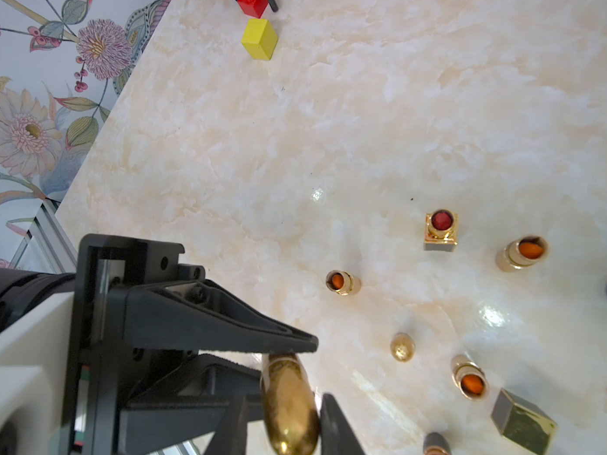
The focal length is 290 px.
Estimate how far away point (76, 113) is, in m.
0.54
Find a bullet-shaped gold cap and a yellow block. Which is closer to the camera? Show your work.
Bullet-shaped gold cap: at (292, 421), depth ≈ 8.7 cm
Yellow block: at (260, 36), depth ≈ 34.9 cm
Depths: 8.7 < 34.9
Closer: bullet-shaped gold cap
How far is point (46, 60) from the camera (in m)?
0.47
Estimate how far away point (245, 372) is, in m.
0.16
